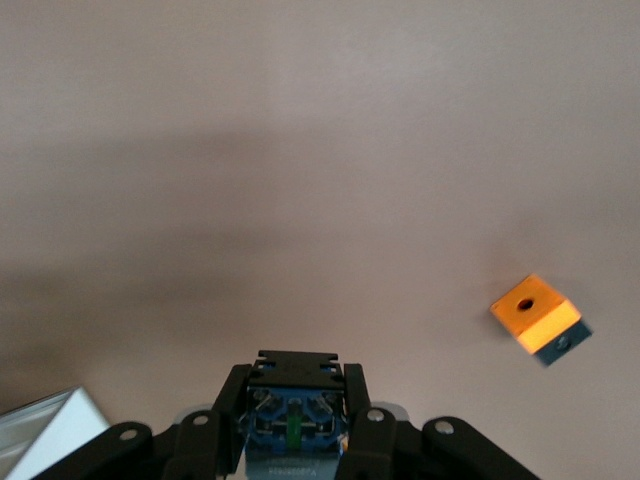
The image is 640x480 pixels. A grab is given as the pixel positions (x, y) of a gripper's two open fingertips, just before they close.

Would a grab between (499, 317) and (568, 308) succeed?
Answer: No

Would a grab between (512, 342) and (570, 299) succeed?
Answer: Yes

